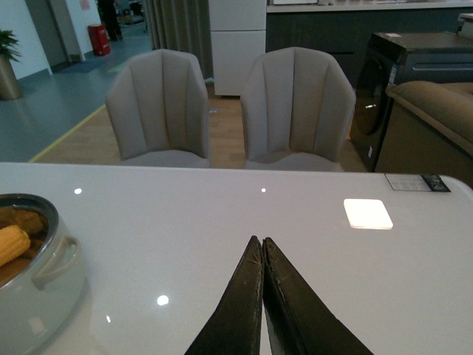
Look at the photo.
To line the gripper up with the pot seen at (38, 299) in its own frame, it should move 0.26 m to the left and 0.25 m down.
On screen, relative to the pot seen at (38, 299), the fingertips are higher.
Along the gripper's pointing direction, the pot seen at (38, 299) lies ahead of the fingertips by 0.17 m.
